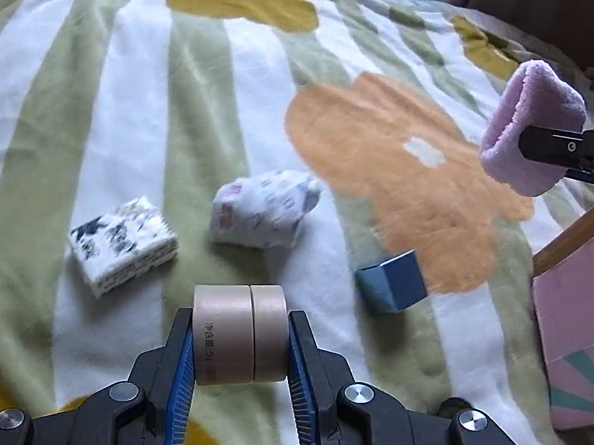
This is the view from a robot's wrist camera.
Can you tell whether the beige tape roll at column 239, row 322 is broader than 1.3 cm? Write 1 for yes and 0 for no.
1
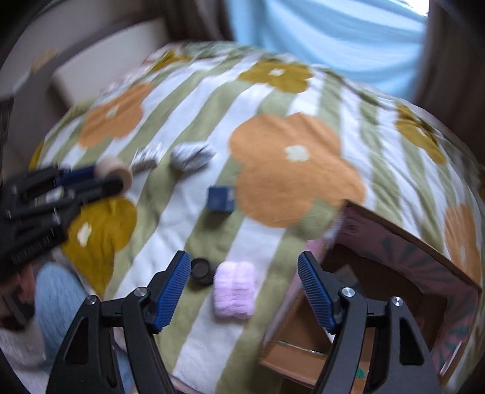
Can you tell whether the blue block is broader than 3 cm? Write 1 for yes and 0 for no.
1
